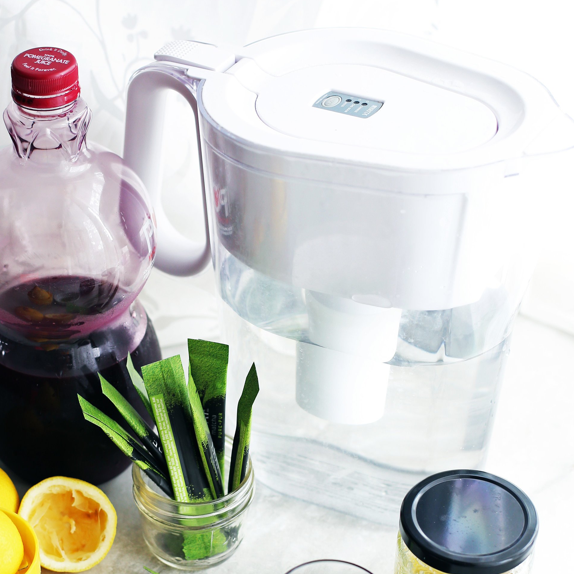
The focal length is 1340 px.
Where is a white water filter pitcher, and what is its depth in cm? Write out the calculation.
Pixel: (357, 243)
Edge pixels: (319, 29), (395, 517)
Apparent size = sqrt((395 - 319)**2 + (517 - 29)**2) = 494 px
Physical size ~ 29.6 cm
Distance from the camera = focal length * physical size / apparent size = 1340 * 29.6 / 494 = 80.3 cm
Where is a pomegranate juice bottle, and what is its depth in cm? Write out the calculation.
Pixel: (54, 279)
Edge pixels: (50, 46), (58, 473)
Apparent size = sqrt((58 - 50)**2 + (473 - 46)**2) = 427 px
Physical size ~ 27.2 cm
Distance from the camera = focal length * physical size / apparent size = 1340 * 27.2 / 427 = 85.4 cm
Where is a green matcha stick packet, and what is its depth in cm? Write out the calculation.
Pixel: (176, 428)
Edge pixels: (159, 360), (193, 501)
Apparent size = sqrt((193 - 159)**2 + (501 - 360)**2) = 145 px
Physical size ~ 9.1 cm
Distance from the camera = focal length * physical size / apparent size = 1340 * 9.1 / 145 = 84.1 cm
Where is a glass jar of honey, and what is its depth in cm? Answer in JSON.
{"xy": [463, 568], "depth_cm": 74.6}
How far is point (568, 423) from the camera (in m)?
0.992
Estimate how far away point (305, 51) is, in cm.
83.8
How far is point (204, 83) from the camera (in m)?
0.801
